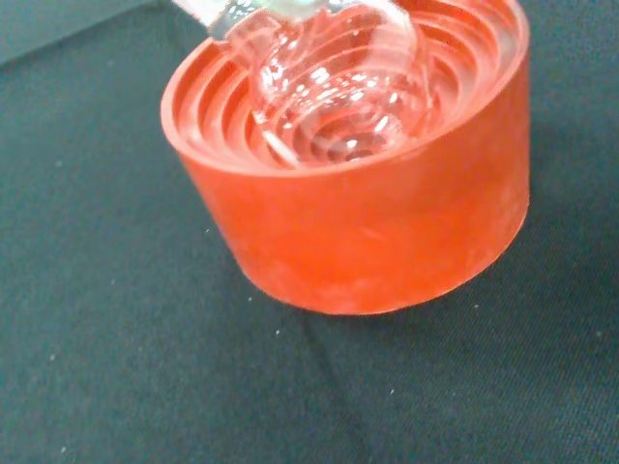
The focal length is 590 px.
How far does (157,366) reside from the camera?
0.16m

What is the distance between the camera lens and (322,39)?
0.483 ft

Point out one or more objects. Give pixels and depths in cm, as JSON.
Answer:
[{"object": "red ribbed stand", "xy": [368, 233], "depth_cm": 13.1}, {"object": "round-bottom flask", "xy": [338, 87], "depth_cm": 14.9}]

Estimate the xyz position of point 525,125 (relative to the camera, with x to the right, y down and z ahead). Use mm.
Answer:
(52, -26, 145)

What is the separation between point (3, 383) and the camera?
17.0 cm

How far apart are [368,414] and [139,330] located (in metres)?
0.07

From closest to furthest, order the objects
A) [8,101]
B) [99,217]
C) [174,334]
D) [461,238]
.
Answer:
[461,238] → [174,334] → [99,217] → [8,101]

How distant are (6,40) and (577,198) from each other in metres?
0.34

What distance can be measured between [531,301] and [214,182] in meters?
0.08

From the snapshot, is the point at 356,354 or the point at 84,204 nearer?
the point at 356,354

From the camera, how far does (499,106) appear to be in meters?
0.13

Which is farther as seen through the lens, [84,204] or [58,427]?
[84,204]

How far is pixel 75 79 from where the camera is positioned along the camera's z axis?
0.30 m

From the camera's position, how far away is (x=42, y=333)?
18.0cm

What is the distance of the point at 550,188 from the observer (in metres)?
0.17

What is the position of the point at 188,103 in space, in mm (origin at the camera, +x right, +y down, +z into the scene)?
(-34, -35, 161)

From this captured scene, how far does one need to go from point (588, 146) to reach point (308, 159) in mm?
85

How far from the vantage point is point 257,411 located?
0.14 metres
